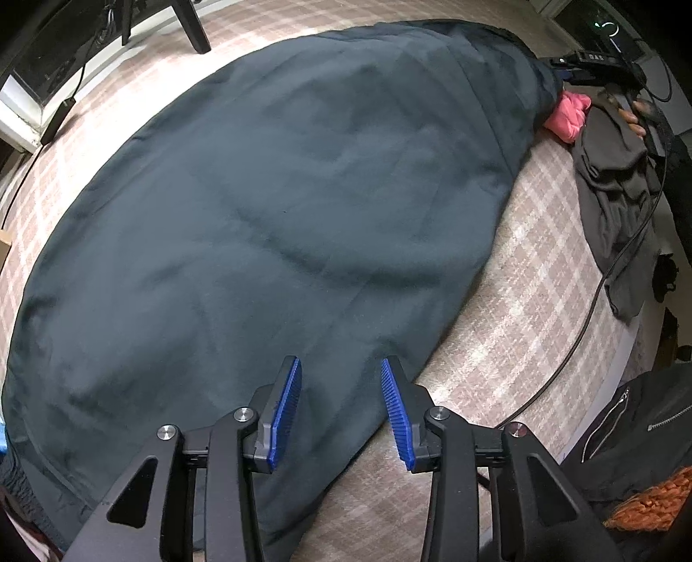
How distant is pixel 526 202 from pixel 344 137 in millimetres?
159

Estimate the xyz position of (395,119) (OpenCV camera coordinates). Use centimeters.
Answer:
(3.8, -12.5, 16.1)

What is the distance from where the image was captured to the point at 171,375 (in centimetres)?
12.3

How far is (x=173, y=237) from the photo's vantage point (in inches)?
5.32

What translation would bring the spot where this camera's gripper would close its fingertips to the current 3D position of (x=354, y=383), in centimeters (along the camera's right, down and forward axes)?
(0.6, 1.6, 1.0)

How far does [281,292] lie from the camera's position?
14.2cm

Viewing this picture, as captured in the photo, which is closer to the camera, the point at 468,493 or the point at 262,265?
the point at 468,493

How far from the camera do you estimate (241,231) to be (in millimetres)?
142

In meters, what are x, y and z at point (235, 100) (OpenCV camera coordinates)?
(-0.080, -0.141, 0.146)

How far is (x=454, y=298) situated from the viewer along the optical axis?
0.156m

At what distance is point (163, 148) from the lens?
0.452 ft

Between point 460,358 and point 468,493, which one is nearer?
point 468,493

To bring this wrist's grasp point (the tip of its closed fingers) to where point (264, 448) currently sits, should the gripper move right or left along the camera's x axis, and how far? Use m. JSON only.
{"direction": "left", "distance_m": 0.022}

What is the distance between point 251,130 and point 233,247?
0.084 m

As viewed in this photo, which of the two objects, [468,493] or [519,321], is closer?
[468,493]

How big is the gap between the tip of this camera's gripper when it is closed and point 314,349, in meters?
0.019

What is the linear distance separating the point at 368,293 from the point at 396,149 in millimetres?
101

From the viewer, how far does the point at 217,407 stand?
12.7 cm

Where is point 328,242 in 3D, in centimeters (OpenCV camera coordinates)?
(-0.9, -2.7, 14.2)

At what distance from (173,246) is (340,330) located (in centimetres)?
11.2

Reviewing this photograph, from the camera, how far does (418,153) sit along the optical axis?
0.162 meters

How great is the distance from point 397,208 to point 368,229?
25 millimetres

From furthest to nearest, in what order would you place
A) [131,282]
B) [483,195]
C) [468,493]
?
[483,195]
[131,282]
[468,493]

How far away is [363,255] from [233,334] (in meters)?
0.083

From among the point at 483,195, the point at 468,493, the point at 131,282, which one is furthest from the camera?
the point at 483,195

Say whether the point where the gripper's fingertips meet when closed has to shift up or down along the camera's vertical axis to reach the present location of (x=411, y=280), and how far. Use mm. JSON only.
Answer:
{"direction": "up", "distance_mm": 41}

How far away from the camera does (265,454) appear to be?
6.1 centimetres
